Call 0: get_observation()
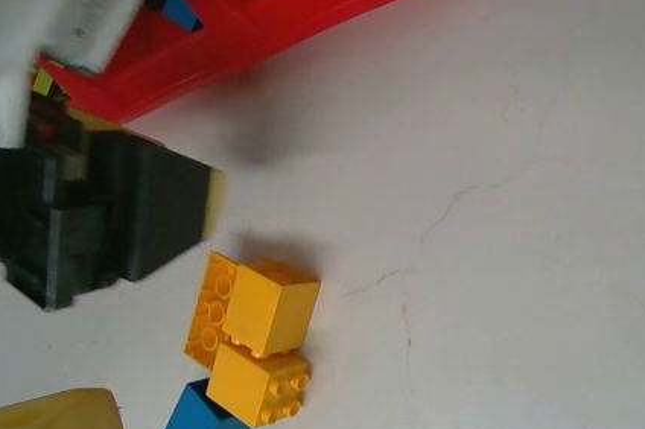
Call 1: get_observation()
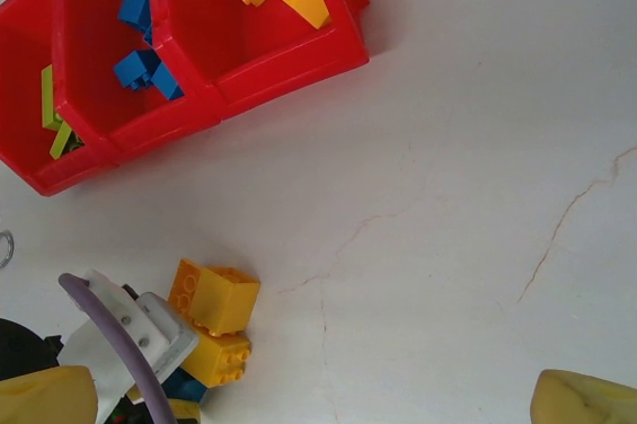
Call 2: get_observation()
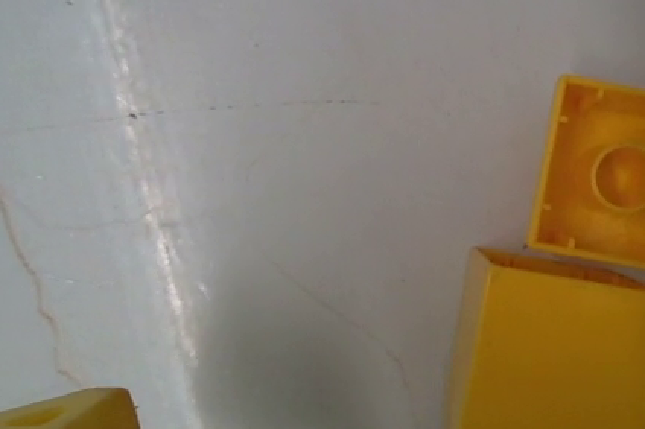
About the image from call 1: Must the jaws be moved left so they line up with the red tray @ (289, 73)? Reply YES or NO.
YES
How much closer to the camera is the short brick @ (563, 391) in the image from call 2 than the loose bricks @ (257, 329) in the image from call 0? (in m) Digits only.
0.21
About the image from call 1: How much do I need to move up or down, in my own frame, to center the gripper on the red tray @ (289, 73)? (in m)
up: 0.03
